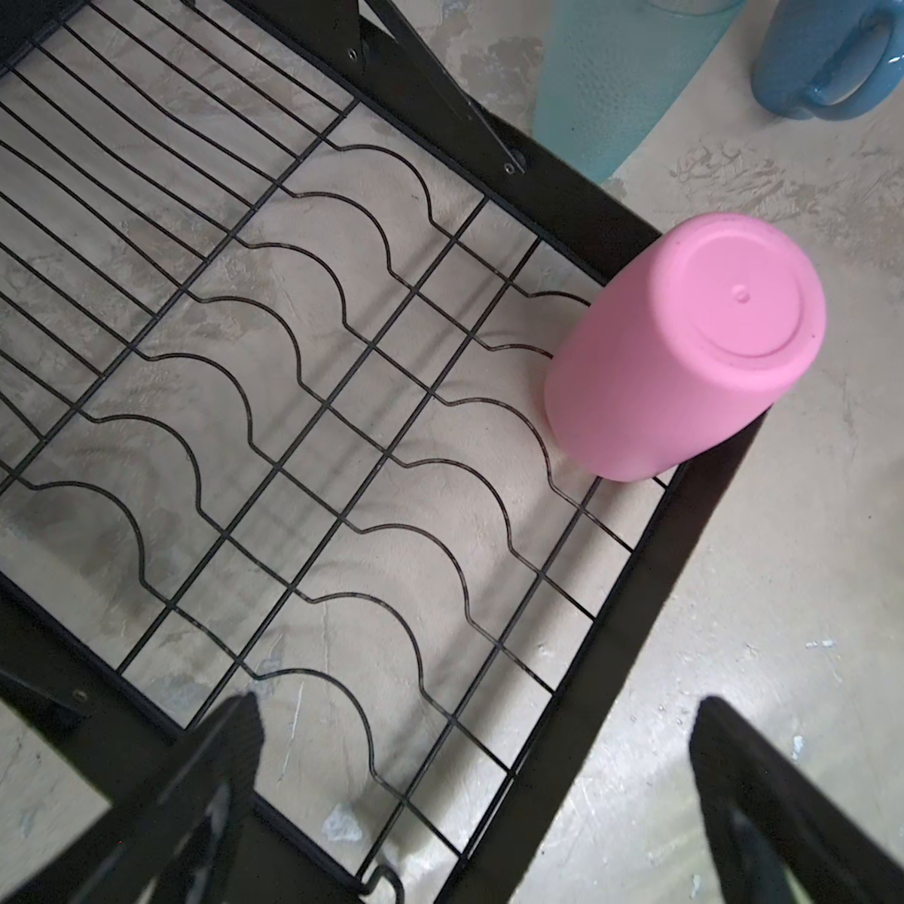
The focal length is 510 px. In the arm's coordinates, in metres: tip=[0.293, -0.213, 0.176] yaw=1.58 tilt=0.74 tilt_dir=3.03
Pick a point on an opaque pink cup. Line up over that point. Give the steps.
Opaque pink cup: at (694, 340)
Going straight down, the gripper lands at: (445, 640)
Gap right in the image ≈ 0.071 m
Gap up in the image ≈ 0.091 m
Image right, in the arm's axes = (cos(yaw), sin(yaw)) = (cos(1.58), sin(1.58)) = (-0.009, 1.000)
Image up, in the arm's axes = (-sin(yaw), cos(yaw)) = (-1.000, -0.009)
Move = gap right × image right + gap up × image up = 0.071 × (-0.009, 1.000) + 0.091 × (-1.000, -0.009) = (-0.092, 0.070) m
Target = tip + move = (0.293, -0.213) + (-0.092, 0.070) = (0.201, -0.143) m
Distance to move = √((-0.092)² + 0.070²) = 0.116 m
Already lined up (within 0.02 m)? 0.116 ≥ 0.02, so no
